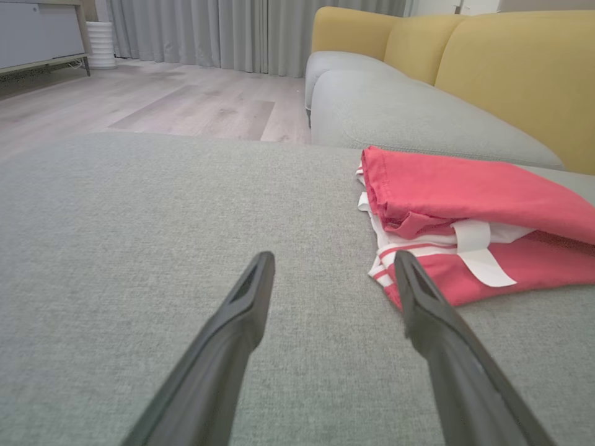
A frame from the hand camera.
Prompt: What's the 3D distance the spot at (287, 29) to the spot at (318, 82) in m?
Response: about 2.18m

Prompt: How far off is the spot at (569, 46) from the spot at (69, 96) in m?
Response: about 2.44m

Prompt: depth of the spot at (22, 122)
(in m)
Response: about 1.51m

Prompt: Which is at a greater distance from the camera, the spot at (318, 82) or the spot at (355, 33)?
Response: the spot at (355, 33)

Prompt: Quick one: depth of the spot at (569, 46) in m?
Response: about 0.70m

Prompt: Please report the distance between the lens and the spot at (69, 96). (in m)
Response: about 1.96m

